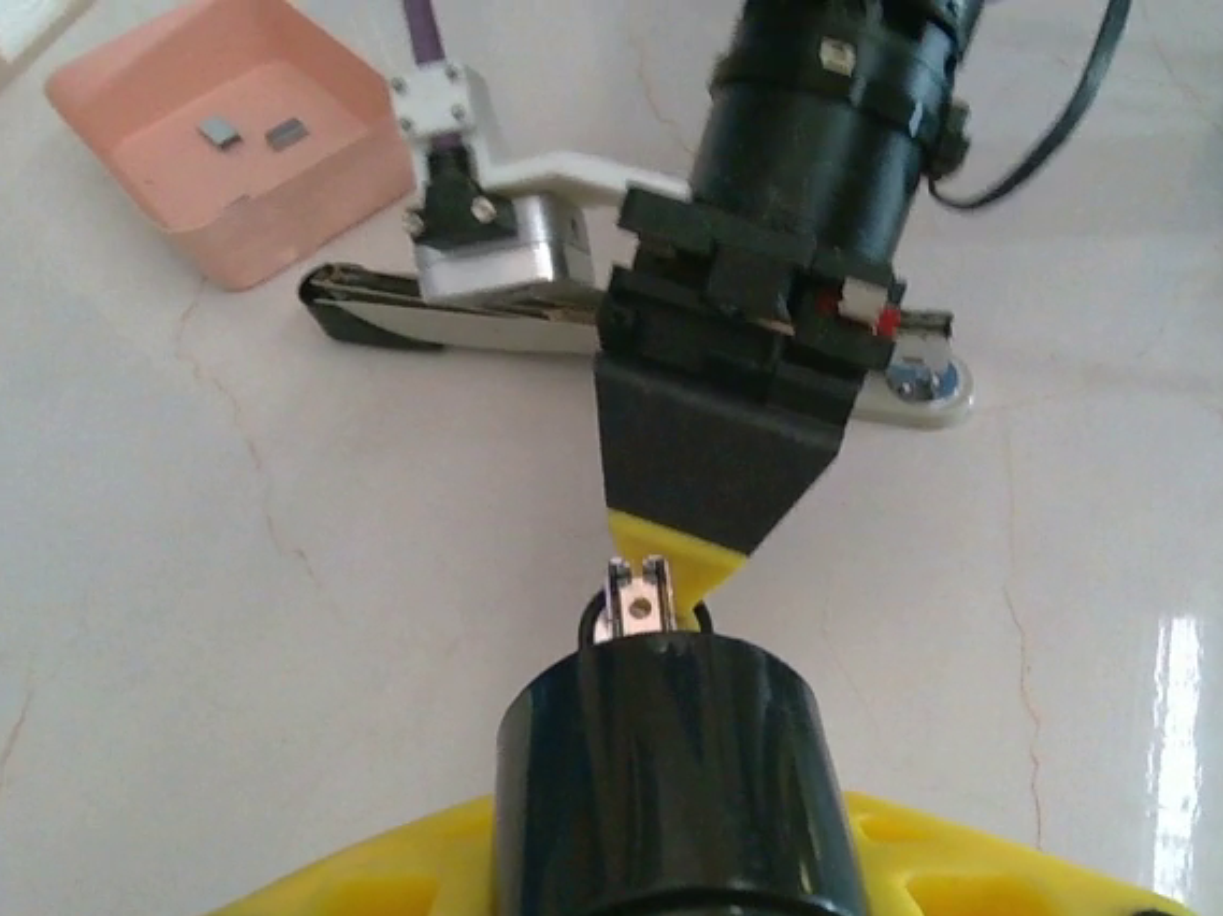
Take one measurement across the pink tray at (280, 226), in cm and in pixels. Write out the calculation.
Actual size ≈ 14.7 cm
Edges: (130, 194), (359, 57)
Apparent size = sqrt((359 - 130)^2 + (194 - 57)^2) = 267 px
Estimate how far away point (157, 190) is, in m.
0.45
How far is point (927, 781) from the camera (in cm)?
26.7
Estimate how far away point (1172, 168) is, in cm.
38.9
